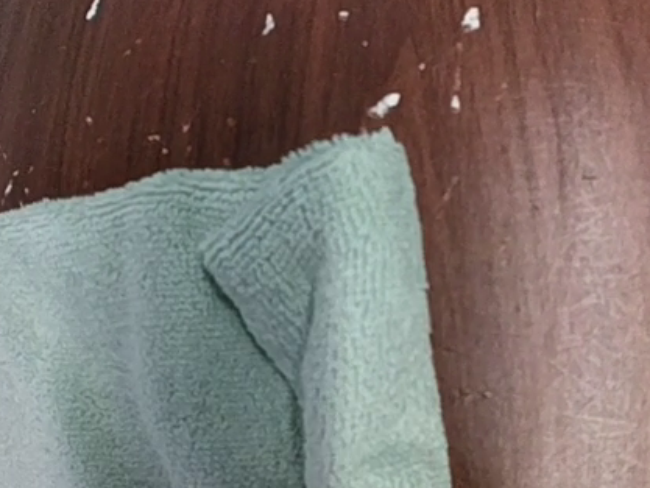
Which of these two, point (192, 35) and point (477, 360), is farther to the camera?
point (192, 35)

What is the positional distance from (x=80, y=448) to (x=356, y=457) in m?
0.080

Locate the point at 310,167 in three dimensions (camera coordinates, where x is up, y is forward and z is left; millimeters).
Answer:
(13, 92, 3)

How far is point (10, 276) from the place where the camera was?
13.3 centimetres

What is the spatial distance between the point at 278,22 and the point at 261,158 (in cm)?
3.9

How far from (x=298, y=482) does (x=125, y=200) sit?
0.077 meters

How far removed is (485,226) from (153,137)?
88 millimetres

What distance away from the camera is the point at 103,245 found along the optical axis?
0.124 metres

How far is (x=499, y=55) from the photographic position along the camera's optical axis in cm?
11.9

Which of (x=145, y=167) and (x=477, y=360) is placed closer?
(x=477, y=360)

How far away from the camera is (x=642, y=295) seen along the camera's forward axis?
103 mm

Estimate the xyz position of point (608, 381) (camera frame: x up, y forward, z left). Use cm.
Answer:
(-3.0, 10.1, -6.2)

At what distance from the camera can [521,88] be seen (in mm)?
117

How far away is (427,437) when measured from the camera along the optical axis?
0.085 m

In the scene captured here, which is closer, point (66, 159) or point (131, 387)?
point (131, 387)

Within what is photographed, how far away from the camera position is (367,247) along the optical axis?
0.086m

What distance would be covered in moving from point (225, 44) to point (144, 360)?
84 millimetres

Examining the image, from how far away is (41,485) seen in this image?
0.121m

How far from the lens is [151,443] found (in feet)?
0.377

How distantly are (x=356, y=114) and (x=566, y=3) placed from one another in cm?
6.4

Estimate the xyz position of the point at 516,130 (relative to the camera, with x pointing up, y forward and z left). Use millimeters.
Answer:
(27, 115, -44)
